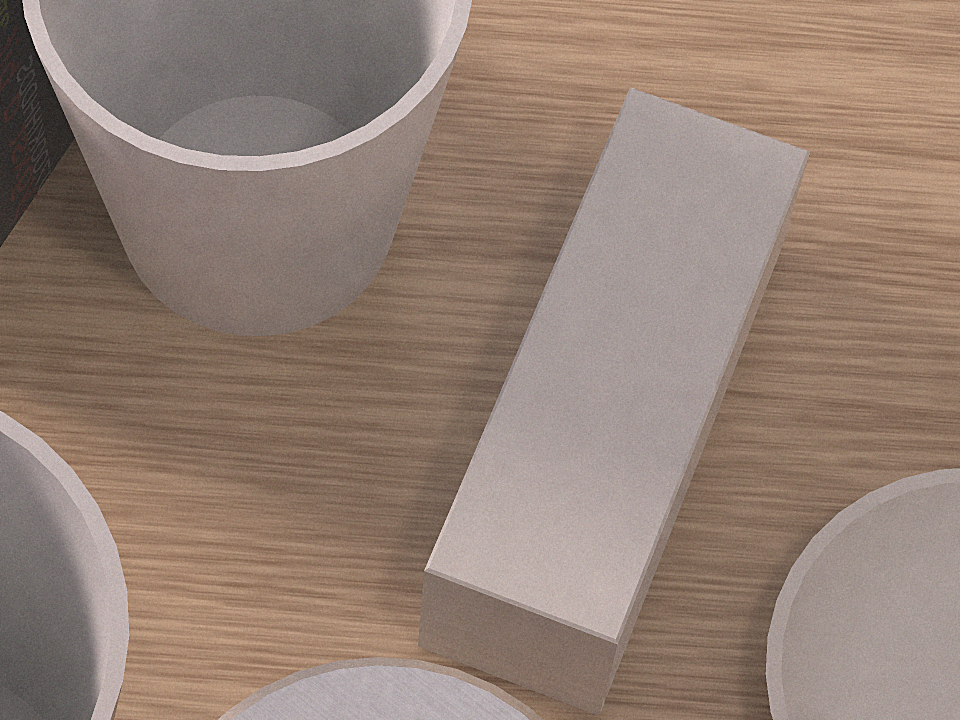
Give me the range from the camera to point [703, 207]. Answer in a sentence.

It's 0.605 metres away.

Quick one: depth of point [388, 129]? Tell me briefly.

Looks like 0.551 metres.

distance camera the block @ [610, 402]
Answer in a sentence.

Its depth is about 0.586 metres.

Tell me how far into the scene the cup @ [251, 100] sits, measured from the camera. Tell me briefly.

About 0.654 metres.

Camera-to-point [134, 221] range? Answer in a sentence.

I'd say 0.593 metres.

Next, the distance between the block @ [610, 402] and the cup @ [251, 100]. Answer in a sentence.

It comes to 0.119 metres.

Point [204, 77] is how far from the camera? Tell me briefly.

0.646 metres.

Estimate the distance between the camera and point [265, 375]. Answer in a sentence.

The camera is 0.632 metres from point [265, 375].

